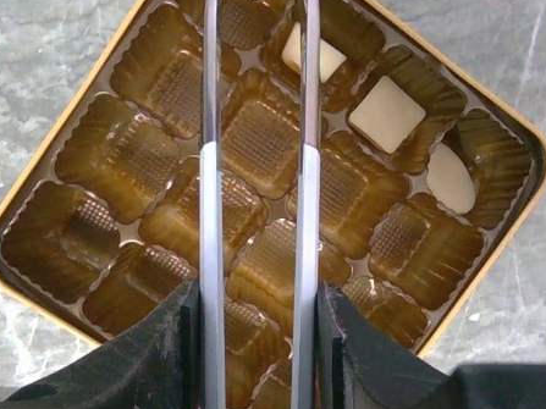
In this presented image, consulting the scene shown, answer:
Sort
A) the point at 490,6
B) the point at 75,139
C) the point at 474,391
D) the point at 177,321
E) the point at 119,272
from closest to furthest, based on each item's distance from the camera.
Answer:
the point at 474,391 < the point at 177,321 < the point at 75,139 < the point at 119,272 < the point at 490,6

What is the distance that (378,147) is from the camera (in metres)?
0.247

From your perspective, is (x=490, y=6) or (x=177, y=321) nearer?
(x=177, y=321)

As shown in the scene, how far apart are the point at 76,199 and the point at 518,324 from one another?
0.797 ft

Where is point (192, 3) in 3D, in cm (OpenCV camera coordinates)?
(-3.3, -8.3, 22.3)

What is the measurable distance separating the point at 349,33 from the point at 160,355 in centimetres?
17.6

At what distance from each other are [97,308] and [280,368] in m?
0.085

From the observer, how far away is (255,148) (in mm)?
261

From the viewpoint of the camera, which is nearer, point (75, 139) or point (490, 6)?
point (75, 139)

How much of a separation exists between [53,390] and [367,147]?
0.181 metres

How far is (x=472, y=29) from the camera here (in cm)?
27.2

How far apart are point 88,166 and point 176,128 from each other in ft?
0.148

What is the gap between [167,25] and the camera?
228mm

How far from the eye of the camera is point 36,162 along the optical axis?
0.691 feet

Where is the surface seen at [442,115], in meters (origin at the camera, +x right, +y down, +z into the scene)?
(0.075, -0.039, 0.235)

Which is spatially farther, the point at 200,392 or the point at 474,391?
the point at 200,392

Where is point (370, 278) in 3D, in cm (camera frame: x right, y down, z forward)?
(5.0, 3.8, 26.9)

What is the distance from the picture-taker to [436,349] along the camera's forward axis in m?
0.289

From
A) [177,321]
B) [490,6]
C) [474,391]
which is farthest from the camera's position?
[490,6]

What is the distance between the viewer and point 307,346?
12.8 centimetres

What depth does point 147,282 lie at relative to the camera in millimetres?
267

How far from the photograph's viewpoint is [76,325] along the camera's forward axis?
0.218m

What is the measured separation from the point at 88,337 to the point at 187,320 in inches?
4.47
